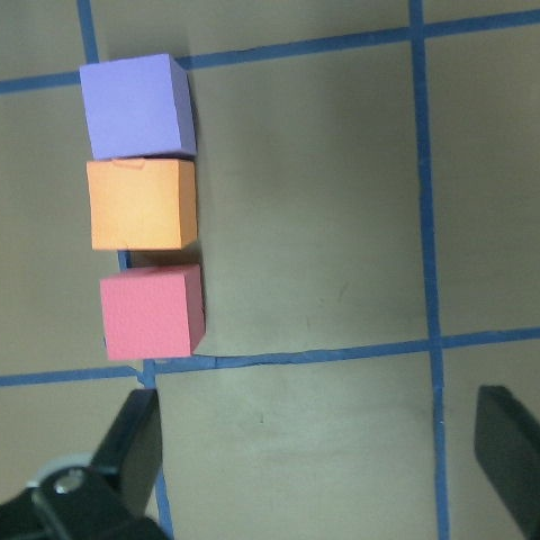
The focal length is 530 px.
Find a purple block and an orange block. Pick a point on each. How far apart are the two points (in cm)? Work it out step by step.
Purple block: at (137, 98), depth ~ 33.3 cm
Orange block: at (142, 197), depth ~ 34.7 cm
Gap in the image plane ~ 6.1 cm
Depth gap = 34.7 - 33.3 = 1.4 cm
Distance = sqrt(gap in the image plane**2 + depth gap**2) = sqrt(6.1**2 + 1.4**2) = 6.3 cm
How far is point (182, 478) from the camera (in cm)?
45.1
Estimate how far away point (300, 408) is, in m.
0.43
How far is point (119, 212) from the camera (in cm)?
34.9
